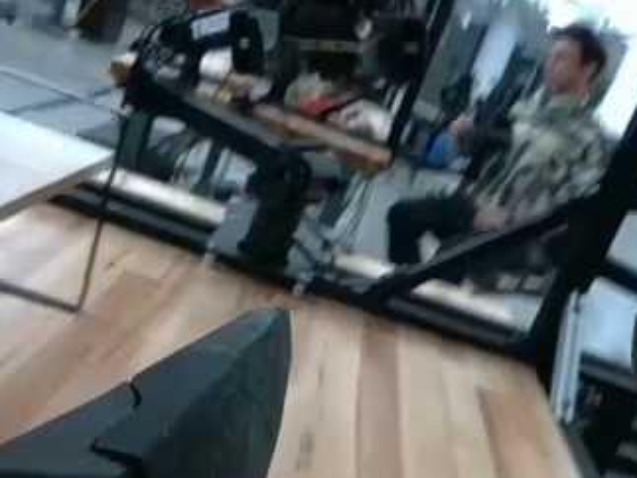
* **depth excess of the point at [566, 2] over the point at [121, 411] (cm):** 359
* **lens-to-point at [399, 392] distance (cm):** 63
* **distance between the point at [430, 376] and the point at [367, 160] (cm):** 114
